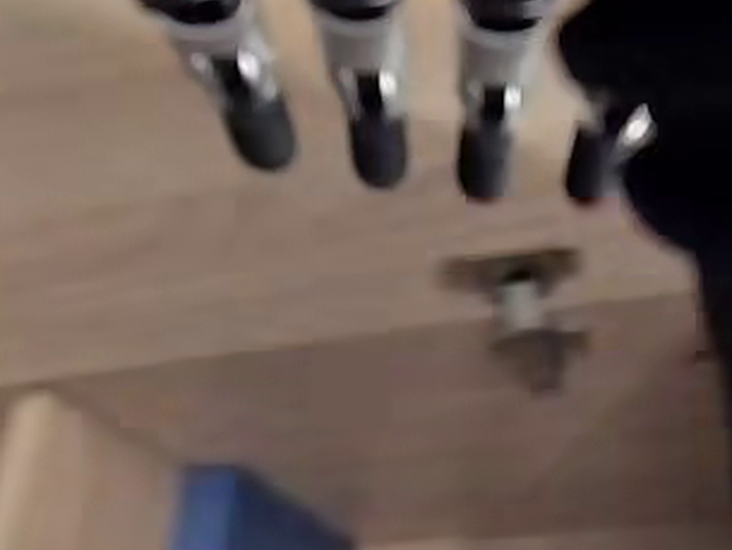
Query: Roughly how far is the surface at (x=675, y=106) from the surface at (x=18, y=299) in the actual scene?
Result: 31.5 centimetres.
Query: Which is closer to the camera if you compare the surface at (x=675, y=106) and the surface at (x=18, y=299)?
Result: The surface at (x=675, y=106).
Query: Would you say the surface at (x=210, y=455) sits under 30 centimetres away from the camera?
Result: Nope.
Query: what is distance of the surface at (x=111, y=87) to the camera
Result: 24.1 centimetres.
Query: i need the depth for the surface at (x=452, y=20)
Result: 20.5 centimetres.
Query: How far into the scene is the surface at (x=630, y=363), counting from the camera?
Result: 31.1 centimetres.
Query: How far does the surface at (x=49, y=531) lie from the point of view of this shot?
Result: 37.8 centimetres.
Query: how far apart the surface at (x=111, y=87) and the surface at (x=210, y=455)
Result: 25.7 centimetres.
